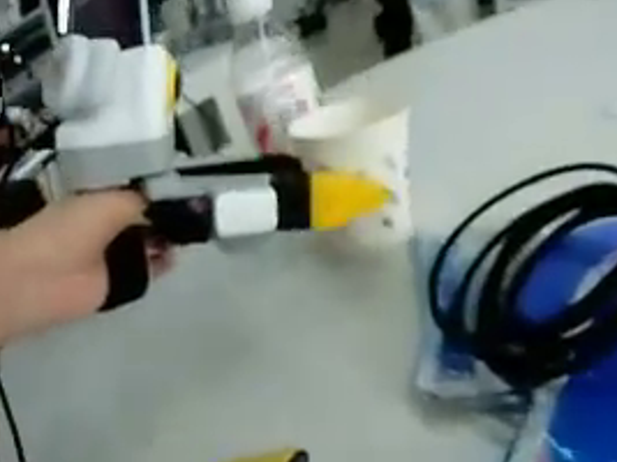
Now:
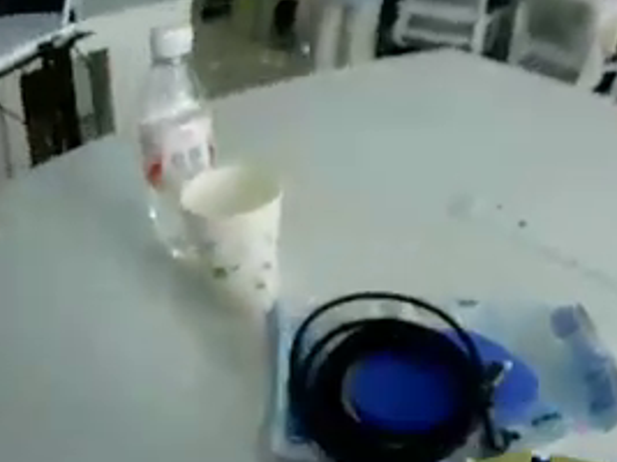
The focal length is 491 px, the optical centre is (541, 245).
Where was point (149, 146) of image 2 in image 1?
[251, 113]
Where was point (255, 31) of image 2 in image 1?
[359, 47]
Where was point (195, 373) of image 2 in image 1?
[331, 325]
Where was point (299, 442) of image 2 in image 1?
[456, 375]
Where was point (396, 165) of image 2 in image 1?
[529, 91]
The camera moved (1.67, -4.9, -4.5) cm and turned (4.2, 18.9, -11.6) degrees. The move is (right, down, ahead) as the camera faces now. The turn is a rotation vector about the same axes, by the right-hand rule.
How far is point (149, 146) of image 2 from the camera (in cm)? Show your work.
Same point in image 1: (251, 113)
Lens distortion: too large to triangulate
Estimated depth: about 25.1 cm
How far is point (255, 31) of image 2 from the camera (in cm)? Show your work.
Same point in image 1: (359, 47)
Lens distortion: too large to triangulate
Estimated depth: about 391.2 cm
